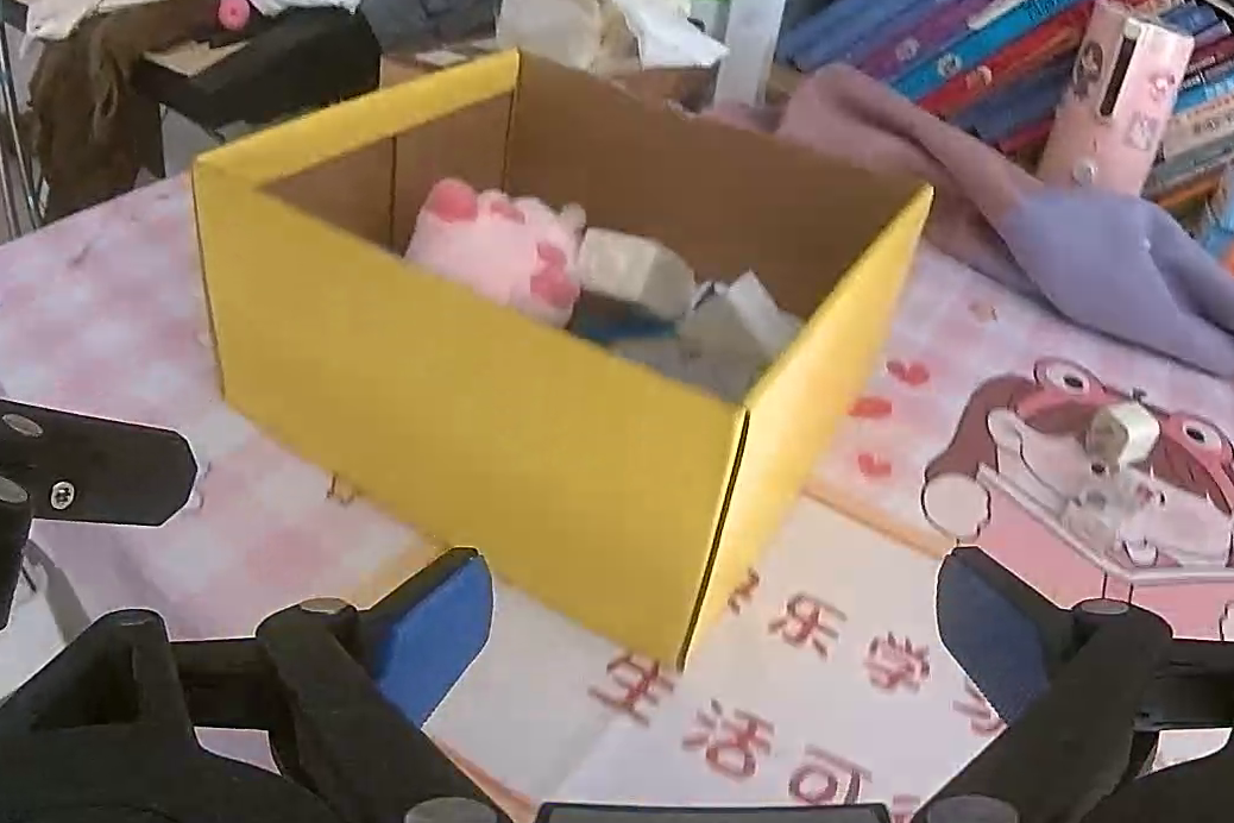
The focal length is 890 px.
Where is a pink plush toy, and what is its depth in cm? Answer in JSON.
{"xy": [511, 249], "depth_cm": 38.1}
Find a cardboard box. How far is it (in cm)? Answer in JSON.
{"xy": [610, 490], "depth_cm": 26.5}
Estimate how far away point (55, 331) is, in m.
0.367
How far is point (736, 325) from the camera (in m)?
0.396
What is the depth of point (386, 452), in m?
0.310
